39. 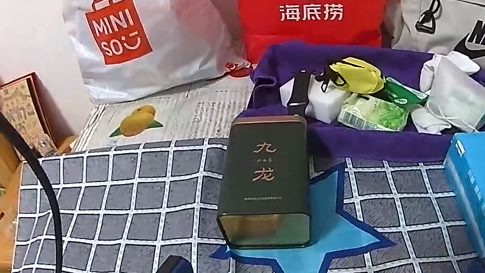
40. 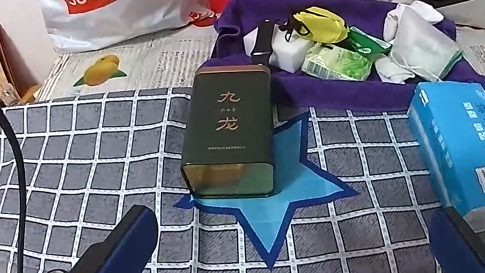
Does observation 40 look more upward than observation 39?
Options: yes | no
no
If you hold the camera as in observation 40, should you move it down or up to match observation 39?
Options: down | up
up
